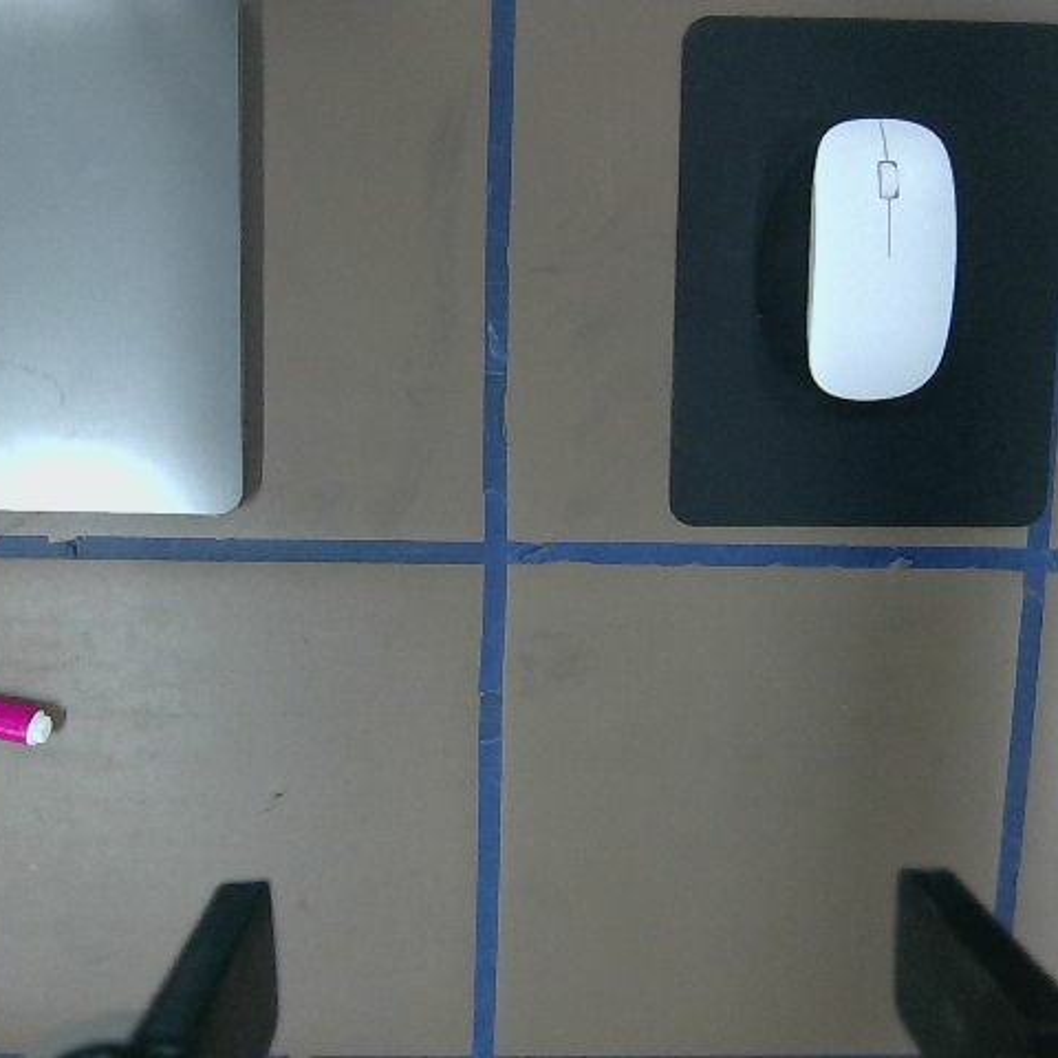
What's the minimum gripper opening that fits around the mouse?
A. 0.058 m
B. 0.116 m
A

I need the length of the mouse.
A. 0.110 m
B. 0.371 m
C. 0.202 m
A

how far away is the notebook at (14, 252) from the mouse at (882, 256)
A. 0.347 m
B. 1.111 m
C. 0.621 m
A

